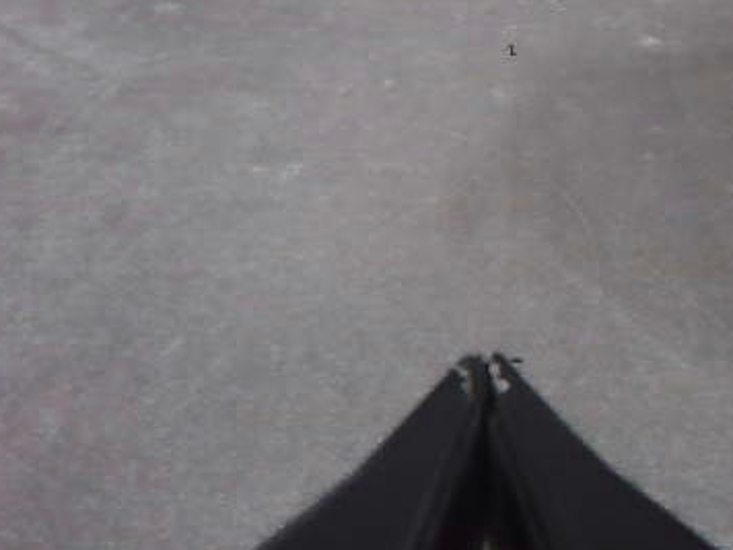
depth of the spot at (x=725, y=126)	411 millimeters.
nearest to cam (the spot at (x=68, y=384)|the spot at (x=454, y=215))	The spot at (x=68, y=384).
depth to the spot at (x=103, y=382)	311 millimeters.
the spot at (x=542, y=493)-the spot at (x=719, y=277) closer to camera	The spot at (x=542, y=493).
